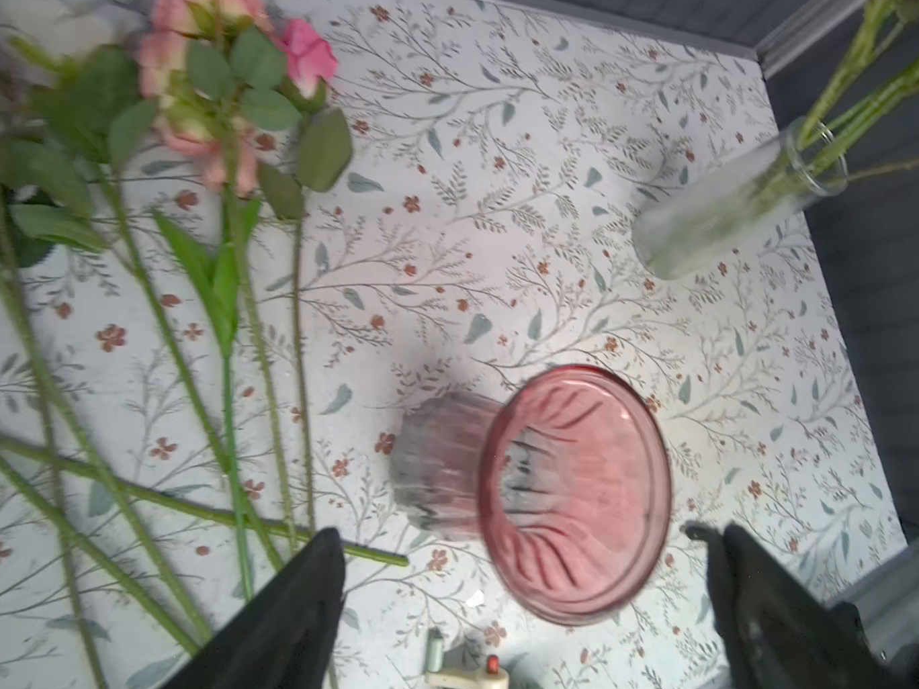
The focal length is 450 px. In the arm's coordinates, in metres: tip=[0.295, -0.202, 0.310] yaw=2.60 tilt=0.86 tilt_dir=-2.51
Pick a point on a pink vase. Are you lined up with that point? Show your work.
Pink vase: pixel (564, 521)
Where the gripper would land if lowered straight down: (364, 478)
Error right in the image ≈ 0.080 m
Error up in the image ≈ -0.013 m
Image right, in the arm's axes = (cos(yaw), sin(yaw)) = (cos(2.60), sin(2.60)) = (-0.857, 0.516)
Image up, in the arm's axes = (-sin(yaw), cos(yaw)) = (-0.516, -0.857)
Move = error right × image right + error up × image up = 0.080 × (-0.857, 0.516) + (-0.013) × (-0.516, -0.857) = (-0.062, 0.052) m
Target = tip + move = (0.295, -0.202) + (-0.062, 0.052) = (0.233, -0.150) m
Distance to move = √((-0.062)² + 0.052²) = 0.081 m
Lined up (within 0.02 m)? 0.081 ≥ 0.02, so no
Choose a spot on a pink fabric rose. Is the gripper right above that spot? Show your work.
Pink fabric rose: pixel (314, 62)
Where the gripper would land if lowered straight down: (364, 478)
Error right in the image ≈ -0.076 m
Error up in the image ≈ 0.302 m
Image right, in the arm's axes = (cos(yaw), sin(yaw)) = (cos(2.60), sin(2.60)) = (-0.857, 0.516)
Image up, in the arm's axes = (-sin(yaw), cos(yaw)) = (-0.516, -0.857)
Move = error right × image right + error up × image up = -0.076 × (-0.857, 0.516) + 0.302 × (-0.516, -0.857) = (-0.091, -0.298) m
Target = tip + move = (0.295, -0.202) + (-0.091, -0.298) = (0.204, -0.500) m
Distance to move = √((-0.091)² + (-0.298)²) = 0.312 m
Lined up (within 0.02 m)? 0.312 ≥ 0.02, so no
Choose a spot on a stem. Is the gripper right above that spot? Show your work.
Stem: pixel (112, 185)
Where the gripper would land if lowered straight down: (364, 478)
Error right in the image ≈ -0.192 m
Error up in the image ≈ 0.190 m
Image right, in the arm's axes = (cos(yaw), sin(yaw)) = (cos(2.60), sin(2.60)) = (-0.857, 0.516)
Image up, in the arm's axes = (-sin(yaw), cos(yaw)) = (-0.516, -0.857)
Move = error right × image right + error up × image up = -0.192 × (-0.857, 0.516) + 0.190 × (-0.516, -0.857) = (0.067, -0.262) m
Target = tip + move = (0.295, -0.202) + (0.067, -0.262) = (0.362, -0.464) m
Distance to move = √(0.067² + (-0.262)²) = 0.270 m
Lined up (within 0.02 m)? 0.270 ≥ 0.02, so no
